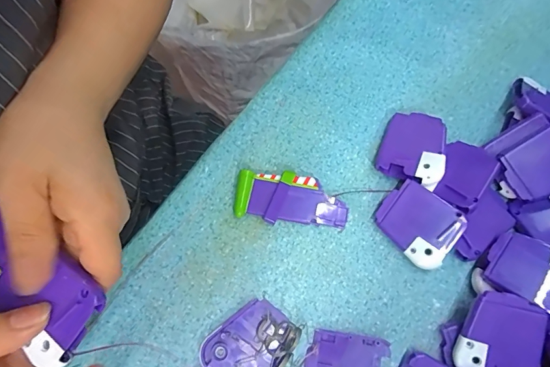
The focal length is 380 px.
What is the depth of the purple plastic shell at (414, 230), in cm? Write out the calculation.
Edge pixels: (383, 199), (452, 248)
Physical span ≈ 6.7 cm
Span in the image = √((452 − 383)² + (248 − 199)²) = 85 px
Distance from the camera = focal length × physical span / span in the image = 380 × 6.7 / 85 = 30.0 cm
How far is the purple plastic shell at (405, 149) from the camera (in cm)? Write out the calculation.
Edge pixels: (378, 146), (444, 145)
Physical span ≈ 5.5 cm
Span in the image = √((444 − 378)² + (146 − 145)²) = 66 px
Distance from the camera = focal length × physical span / span in the image = 380 × 5.5 / 66 = 31.7 cm
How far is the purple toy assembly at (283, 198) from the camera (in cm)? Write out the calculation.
Edge pixels: (234, 199), (347, 207)
Physical span ≈ 9.2 cm
Span in the image = √((347 − 234)² + (207 − 199)²) = 113 px
Distance from the camera = focal length × physical span / span in the image = 380 × 9.2 / 113 = 30.9 cm
